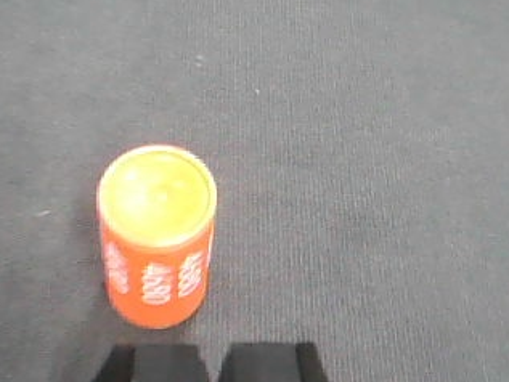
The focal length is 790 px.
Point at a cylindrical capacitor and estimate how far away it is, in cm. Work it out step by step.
Location: (156, 236)
Edge pixels: (100, 237), (214, 237)
Span in pixels = 214 - 100 = 114 px
Physical span ≈ 4.4 cm
Depth = focal length * physical span / span in pixels = 790 * 4.4 / 114 = 30.5 cm
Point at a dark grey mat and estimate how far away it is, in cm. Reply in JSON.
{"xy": [476, 61], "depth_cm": 44.6}
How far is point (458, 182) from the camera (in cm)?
40.1
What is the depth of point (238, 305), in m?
0.36
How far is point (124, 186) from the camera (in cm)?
30.4
